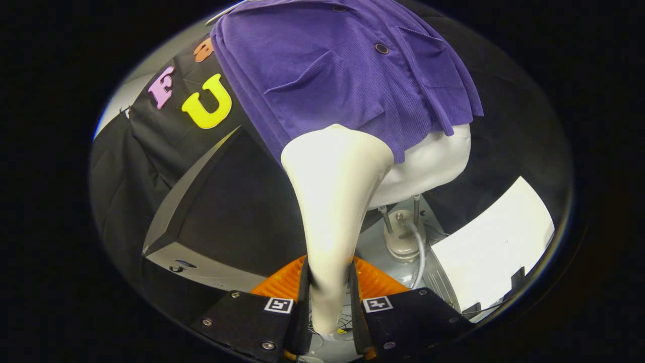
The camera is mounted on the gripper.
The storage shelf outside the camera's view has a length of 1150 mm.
Prompt: What's the range from the camera to the spot at pixel (368, 233)?
Response: about 1.026 metres

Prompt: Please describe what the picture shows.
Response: A gripper with orange and black parts holds a smooth cream-coloured object in front of a purple garment on a white form, with dark fabric and coloured letters in the background.

Prompt: Would you say the white mannequin torso @ (429, 166) or the purple ribbed jacket @ (342, 75) is farther from the camera?
Response: the white mannequin torso

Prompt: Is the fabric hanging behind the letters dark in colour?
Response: Yes, the fabric behind the letters is dark.

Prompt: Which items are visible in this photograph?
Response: The visible items include a purple garment, a white mannequin form, a smooth cream-coloured object, coloured letters, a dark box-like object, a white sheet and a gripper.

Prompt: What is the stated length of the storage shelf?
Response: The stated length of the storage shelf is 1150 mm.

Prompt: depth of the point @ (335, 191)
Response: about 0.123 metres

